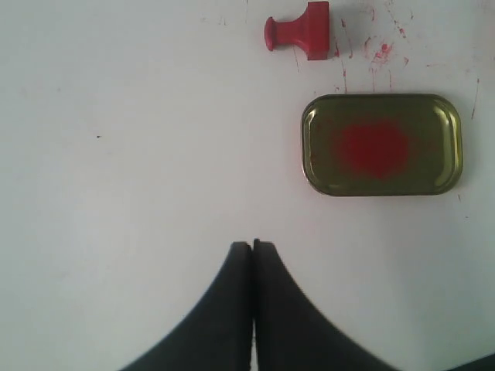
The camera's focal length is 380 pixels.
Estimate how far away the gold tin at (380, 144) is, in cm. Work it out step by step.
True size: about 13.2 cm
Endpoints: (303, 146), (461, 143)
Apparent size = sqrt((461 - 303)^2 + (146 - 143)^2) = 158 px
Depth = focal length * true size / apparent size = 380 * 13.2 / 158 = 31.7 cm
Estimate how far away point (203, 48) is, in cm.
32.7
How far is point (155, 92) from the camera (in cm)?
32.0
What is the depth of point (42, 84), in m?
0.317
